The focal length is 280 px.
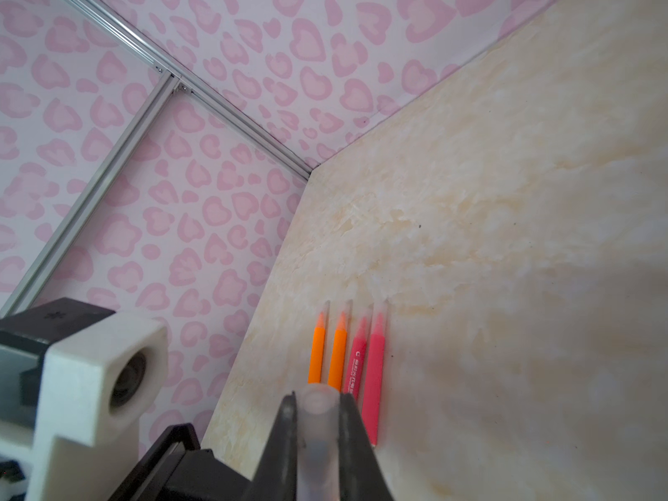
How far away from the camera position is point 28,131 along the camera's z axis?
50.5 centimetres

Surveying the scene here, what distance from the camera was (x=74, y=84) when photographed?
21.69 inches

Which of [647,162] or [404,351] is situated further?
[404,351]

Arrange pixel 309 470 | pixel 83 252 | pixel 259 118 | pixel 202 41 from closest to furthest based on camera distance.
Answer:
pixel 309 470 < pixel 83 252 < pixel 202 41 < pixel 259 118

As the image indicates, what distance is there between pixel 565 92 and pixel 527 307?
198mm

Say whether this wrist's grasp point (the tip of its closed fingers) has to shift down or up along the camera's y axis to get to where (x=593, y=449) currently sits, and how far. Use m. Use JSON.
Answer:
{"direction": "down", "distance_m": 0.049}

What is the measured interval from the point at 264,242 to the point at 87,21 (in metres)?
0.59

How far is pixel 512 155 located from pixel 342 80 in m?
0.38

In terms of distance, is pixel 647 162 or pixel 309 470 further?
pixel 647 162

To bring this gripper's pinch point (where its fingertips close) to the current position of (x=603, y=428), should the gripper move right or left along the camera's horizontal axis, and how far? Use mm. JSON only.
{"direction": "right", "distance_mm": 152}

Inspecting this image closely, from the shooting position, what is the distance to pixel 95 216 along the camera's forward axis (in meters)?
0.56

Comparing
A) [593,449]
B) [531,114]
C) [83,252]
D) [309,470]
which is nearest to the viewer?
[309,470]

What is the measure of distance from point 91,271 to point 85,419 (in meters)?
0.63

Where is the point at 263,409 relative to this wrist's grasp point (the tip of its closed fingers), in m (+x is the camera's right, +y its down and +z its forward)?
(-0.103, 0.179, 0.332)

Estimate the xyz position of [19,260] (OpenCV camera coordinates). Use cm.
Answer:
(-58.9, 1.8, 48.4)

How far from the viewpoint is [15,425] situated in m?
0.08

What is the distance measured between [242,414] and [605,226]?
1.692 feet

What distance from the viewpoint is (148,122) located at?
59.6 cm

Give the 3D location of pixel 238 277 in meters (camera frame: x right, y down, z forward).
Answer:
(-0.252, 0.067, 0.714)

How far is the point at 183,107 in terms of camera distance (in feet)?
2.20

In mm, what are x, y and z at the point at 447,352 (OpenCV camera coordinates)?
(95, 82, 245)

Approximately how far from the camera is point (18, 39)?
0.51 metres

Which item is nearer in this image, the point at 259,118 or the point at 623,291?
the point at 623,291

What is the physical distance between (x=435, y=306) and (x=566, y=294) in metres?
0.10

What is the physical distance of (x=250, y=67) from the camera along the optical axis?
59.4 cm

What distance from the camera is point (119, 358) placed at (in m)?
0.08

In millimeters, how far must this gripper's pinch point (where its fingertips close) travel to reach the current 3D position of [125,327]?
72
